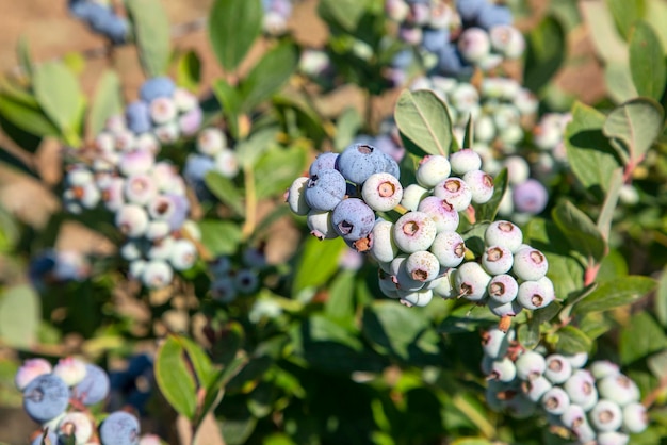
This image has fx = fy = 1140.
Wider than 2 cm? I mean the blueberry cluster at [134, 201].
Yes.
How far is the blueberry cluster at [134, 201] from me, looking through this camera?
Around 45.7 cm.
Before I do anything, I need to know how wide the blueberry at [46, 397] is.
Around 1.7 cm.
Quick one: is the unripe pale green blueberry at [381, 192] under 3 cm wide?
Yes.
how far is the oval leaf at [615, 294] from the unripe pale green blueberry at [381, 192] in real life
Around 9.6 cm.
